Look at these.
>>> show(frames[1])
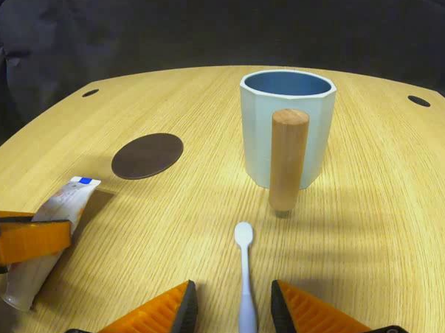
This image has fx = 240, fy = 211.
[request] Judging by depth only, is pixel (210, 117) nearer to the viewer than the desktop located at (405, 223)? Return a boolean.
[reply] False
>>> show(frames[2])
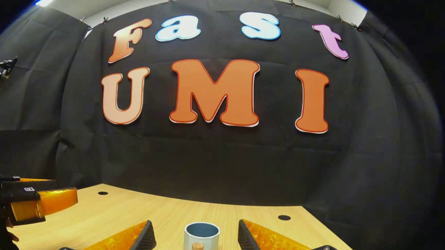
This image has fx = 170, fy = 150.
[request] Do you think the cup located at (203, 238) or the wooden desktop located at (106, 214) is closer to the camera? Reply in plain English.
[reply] Going with the cup.
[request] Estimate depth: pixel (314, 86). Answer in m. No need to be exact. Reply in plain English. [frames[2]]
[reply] Close to 0.64 m.
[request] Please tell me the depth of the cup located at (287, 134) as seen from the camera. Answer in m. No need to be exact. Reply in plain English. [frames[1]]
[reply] Approximately 0.12 m.
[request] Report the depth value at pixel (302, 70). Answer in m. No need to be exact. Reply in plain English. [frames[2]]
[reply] Somewhere near 0.64 m.
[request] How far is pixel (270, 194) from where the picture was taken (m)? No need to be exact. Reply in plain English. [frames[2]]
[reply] Its depth is about 0.65 m.
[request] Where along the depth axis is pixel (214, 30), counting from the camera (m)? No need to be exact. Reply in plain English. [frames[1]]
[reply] 0.49 m, roughly.
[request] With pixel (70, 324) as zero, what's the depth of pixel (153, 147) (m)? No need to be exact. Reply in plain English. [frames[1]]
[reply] It's 0.17 m farther away.
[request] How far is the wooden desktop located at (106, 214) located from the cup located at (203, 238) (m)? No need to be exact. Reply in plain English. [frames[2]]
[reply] I get 0.39 m.
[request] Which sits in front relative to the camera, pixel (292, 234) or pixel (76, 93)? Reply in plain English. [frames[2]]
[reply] Pixel (292, 234) sits closer.
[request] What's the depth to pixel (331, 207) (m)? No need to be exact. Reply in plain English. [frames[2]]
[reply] Its depth is about 0.61 m.
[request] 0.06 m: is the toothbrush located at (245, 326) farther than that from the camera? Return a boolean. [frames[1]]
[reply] True
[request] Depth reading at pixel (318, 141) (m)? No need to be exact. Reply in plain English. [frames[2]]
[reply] Depth: 0.63 m.
